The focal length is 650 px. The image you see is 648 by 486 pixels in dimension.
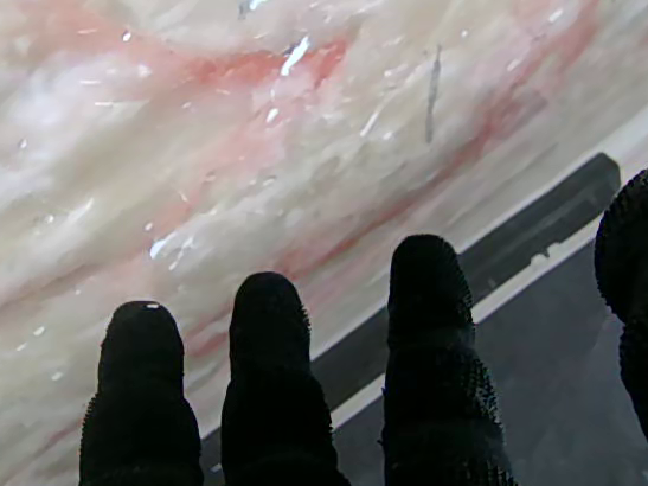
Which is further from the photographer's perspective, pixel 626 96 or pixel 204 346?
pixel 626 96

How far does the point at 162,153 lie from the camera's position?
8.70 inches

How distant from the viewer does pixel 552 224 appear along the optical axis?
23.15 inches

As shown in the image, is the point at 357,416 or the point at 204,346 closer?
the point at 204,346

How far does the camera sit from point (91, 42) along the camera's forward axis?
16.1 centimetres

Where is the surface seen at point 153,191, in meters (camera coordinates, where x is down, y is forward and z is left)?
(-0.019, 0.237, 0.063)

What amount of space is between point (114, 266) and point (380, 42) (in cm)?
14.1

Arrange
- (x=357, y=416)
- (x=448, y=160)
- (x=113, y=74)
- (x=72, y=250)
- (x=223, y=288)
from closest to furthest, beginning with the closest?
(x=113, y=74), (x=72, y=250), (x=223, y=288), (x=448, y=160), (x=357, y=416)

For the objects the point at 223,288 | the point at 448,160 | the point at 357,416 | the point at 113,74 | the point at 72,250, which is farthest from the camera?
the point at 357,416

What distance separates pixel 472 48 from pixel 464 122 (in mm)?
86

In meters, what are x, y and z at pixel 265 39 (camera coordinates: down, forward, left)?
(-0.067, 0.206, 0.019)

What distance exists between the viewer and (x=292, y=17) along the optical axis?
20.6 centimetres

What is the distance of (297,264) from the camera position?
41.4 centimetres

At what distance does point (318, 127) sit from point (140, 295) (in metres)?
0.113

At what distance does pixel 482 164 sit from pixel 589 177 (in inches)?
6.02

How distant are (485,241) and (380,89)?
0.329m

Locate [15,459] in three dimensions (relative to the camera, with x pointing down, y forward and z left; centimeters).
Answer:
(12.0, 36.8, 17.3)

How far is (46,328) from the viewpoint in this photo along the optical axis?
27.0 cm

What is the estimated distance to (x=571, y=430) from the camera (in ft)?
1.674

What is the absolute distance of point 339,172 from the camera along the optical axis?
336mm

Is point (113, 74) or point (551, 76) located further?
point (551, 76)

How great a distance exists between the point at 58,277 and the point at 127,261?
31 mm

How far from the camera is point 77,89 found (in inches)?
6.74
